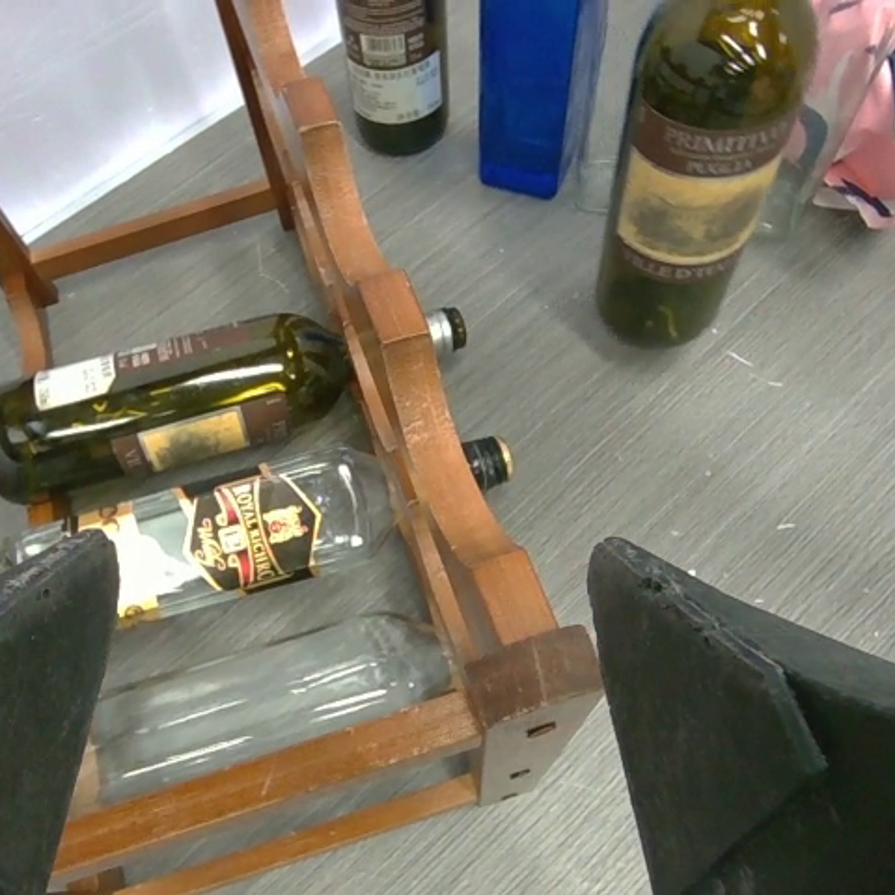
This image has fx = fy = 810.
Is the gap between the fingertips and the dark bottle at [722, 64] smaller than 18 in? Write 1 for yes and 0 for no.
1

How far is the fingertip position from the wine bottle at [163, 405] (inches)? Roughly is fine. Just the number.
13

Compute the distance along the gripper's forward axis from the finger tips to the blue bottle at [541, 36]. [inches] Roughly is fine. Just the number.
16

Sideways distance, fingertips to the blue bottle at [541, 36] (inches)? Roughly is fine.
right by 4

What's the spacing between the jaw tips and the wine rack at [509, 716] (inches)? Roughly is fine. Just the number.
2

